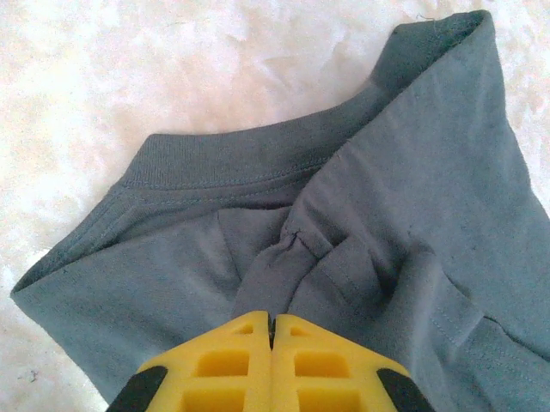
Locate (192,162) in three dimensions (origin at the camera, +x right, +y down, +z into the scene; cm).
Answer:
(-3.5, -2.1, 15.3)

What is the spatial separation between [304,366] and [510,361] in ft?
0.56

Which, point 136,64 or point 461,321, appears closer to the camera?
point 136,64

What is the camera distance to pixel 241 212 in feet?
0.50

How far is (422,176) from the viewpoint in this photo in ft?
0.56

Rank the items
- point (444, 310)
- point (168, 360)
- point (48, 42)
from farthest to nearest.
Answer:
point (444, 310) > point (48, 42) > point (168, 360)

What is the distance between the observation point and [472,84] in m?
0.17

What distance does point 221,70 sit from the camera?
0.16 metres

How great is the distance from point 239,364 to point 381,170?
12.1 cm

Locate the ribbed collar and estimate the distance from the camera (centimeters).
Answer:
(232, 163), 15.7 centimeters

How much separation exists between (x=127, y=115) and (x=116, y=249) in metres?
0.06

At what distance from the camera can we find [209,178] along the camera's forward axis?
0.15 metres

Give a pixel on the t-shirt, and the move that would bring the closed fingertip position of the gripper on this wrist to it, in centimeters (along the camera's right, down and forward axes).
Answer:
[412, 189], offset (7.2, -4.4, 7.6)

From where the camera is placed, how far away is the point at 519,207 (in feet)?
0.61

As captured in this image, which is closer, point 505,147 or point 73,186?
point 73,186

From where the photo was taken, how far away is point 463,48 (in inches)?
6.51

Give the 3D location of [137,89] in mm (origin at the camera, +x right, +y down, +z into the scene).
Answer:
(-59, -54, 151)

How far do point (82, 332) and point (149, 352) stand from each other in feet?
0.09

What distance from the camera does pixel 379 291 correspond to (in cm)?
16.4
